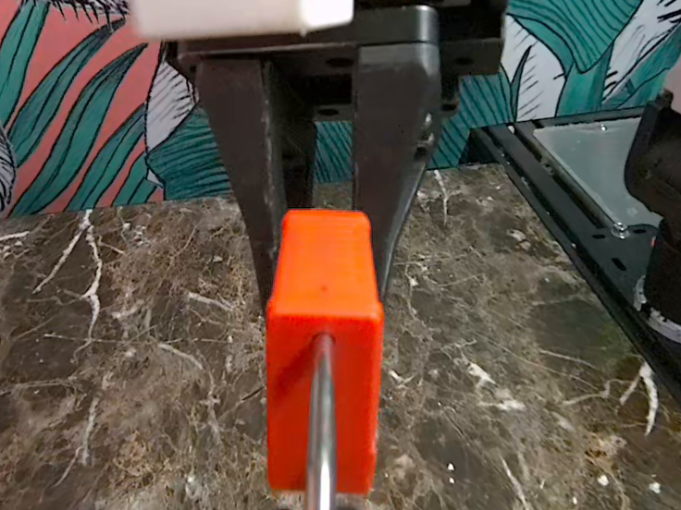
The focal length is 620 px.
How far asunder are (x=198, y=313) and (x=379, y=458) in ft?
0.585

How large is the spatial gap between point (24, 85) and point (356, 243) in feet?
1.900

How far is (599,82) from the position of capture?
2.296 feet

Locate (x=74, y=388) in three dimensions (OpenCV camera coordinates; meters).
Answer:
(-0.180, 0.082, 0.424)

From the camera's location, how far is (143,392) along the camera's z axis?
421 millimetres

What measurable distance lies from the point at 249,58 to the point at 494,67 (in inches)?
3.09

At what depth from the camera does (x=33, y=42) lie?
57.1 centimetres

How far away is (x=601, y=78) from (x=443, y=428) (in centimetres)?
47.6

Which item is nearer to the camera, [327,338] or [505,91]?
[327,338]

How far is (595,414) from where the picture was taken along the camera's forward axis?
402mm

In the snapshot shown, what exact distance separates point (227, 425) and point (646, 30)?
589 mm

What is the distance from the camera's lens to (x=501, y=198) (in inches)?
23.32

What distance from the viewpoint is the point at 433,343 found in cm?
45.0

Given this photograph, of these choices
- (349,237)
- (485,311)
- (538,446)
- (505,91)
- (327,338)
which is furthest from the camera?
(505,91)

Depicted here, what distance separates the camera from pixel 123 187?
26.43 inches

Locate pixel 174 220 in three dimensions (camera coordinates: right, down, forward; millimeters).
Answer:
(-157, -33, 577)

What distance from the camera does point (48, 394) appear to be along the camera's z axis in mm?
421

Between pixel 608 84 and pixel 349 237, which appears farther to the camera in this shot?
pixel 608 84

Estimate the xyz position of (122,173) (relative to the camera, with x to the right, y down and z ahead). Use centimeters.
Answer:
(-23.8, -8.6, 66.2)

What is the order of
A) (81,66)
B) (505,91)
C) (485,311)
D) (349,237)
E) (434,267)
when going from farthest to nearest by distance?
(505,91) → (81,66) → (434,267) → (485,311) → (349,237)

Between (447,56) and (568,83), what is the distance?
0.570 metres

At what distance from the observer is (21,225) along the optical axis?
1.890 ft
